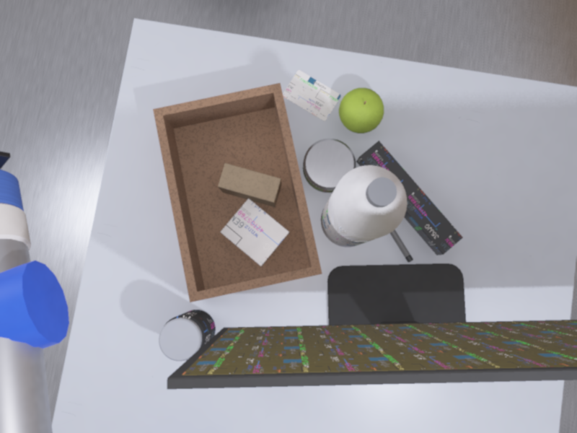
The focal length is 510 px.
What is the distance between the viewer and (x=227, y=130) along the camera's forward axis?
0.846 metres

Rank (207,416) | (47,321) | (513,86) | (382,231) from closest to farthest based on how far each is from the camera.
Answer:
(47,321), (382,231), (207,416), (513,86)

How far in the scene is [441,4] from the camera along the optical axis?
1872mm

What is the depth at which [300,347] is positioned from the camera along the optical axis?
493 mm

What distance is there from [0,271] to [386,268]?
546mm

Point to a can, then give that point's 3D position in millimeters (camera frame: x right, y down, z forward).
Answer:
(327, 164), at (63, -84, 808)

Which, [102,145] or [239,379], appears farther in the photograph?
[102,145]

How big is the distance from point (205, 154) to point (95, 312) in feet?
1.026

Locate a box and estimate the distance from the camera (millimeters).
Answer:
[417,203], 800 millimeters

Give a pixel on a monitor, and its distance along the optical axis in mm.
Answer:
(386, 342), 514 mm

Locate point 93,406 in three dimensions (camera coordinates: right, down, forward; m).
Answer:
(-0.310, 0.302, 0.802)

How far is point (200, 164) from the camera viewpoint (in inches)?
33.06

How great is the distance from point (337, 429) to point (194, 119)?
0.545 metres

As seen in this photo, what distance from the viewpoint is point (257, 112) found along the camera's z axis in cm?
84.9

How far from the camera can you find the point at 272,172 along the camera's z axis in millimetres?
839

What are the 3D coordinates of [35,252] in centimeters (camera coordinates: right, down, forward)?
(-88.8, 12.8, 177.4)

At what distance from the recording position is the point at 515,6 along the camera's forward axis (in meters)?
1.872

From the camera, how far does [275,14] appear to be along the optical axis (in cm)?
186.7

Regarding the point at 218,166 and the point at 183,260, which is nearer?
the point at 183,260

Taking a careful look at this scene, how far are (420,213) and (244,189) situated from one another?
278mm
